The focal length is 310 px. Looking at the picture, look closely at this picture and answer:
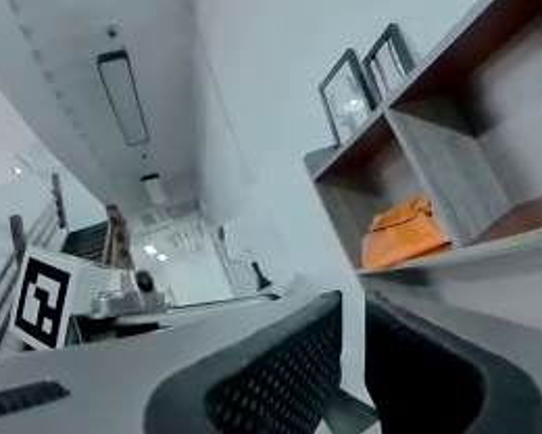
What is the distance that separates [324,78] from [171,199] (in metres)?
5.498

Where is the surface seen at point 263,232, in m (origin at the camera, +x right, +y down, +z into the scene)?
(-0.039, 0.082, 1.704)

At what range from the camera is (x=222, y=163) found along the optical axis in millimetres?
2401

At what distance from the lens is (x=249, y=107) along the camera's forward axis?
1.356 meters

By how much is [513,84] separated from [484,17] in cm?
14.3

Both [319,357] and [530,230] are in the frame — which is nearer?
[319,357]

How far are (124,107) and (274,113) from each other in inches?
65.00

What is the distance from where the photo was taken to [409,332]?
8.7cm

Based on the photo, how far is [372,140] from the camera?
509 millimetres

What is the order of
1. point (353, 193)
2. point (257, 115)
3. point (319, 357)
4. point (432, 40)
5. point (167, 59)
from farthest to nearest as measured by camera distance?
1. point (167, 59)
2. point (257, 115)
3. point (353, 193)
4. point (432, 40)
5. point (319, 357)

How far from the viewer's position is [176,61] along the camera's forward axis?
2428 millimetres

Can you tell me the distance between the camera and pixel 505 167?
357mm

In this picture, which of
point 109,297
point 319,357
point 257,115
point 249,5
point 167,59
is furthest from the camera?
point 167,59

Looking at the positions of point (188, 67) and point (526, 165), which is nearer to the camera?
point (526, 165)

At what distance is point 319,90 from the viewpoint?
2.323 feet

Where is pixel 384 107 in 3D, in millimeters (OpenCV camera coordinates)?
(143, -139, 369)

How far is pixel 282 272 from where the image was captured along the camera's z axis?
5.548 feet

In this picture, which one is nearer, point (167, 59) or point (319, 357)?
point (319, 357)

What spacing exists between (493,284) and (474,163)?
23.3 cm

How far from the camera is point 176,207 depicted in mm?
5795

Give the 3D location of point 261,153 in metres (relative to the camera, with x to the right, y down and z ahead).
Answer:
(-0.047, -0.277, 1.397)

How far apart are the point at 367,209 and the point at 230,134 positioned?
1.354 metres

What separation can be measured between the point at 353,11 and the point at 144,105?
2.810m
